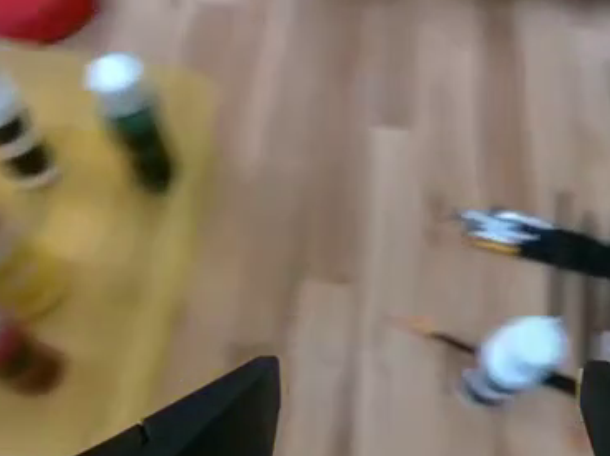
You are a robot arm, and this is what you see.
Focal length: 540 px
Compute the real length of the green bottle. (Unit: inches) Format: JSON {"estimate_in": 3.6}
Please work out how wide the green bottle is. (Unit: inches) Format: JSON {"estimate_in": 1.1}
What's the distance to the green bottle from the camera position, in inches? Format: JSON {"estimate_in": 11.8}
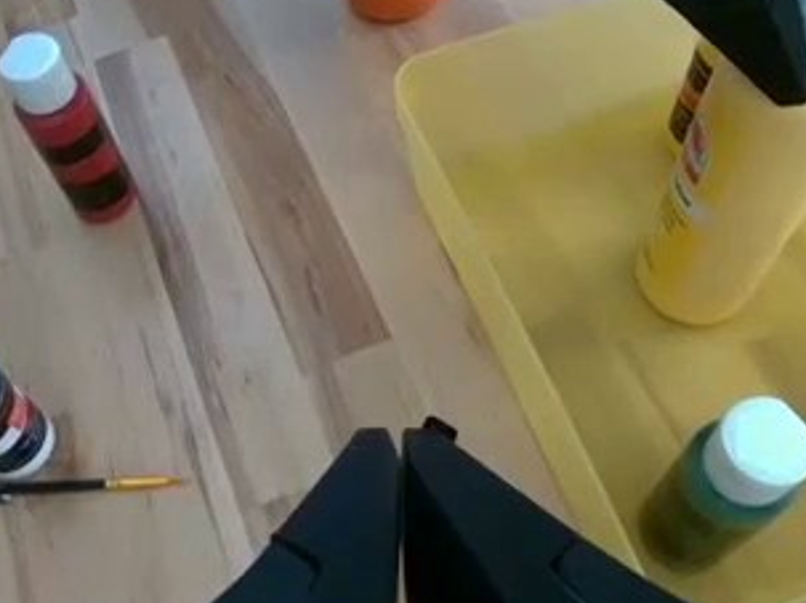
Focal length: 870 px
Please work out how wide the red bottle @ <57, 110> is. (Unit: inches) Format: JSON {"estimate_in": 1.2}
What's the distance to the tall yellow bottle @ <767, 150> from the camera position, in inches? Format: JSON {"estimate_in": 10.7}
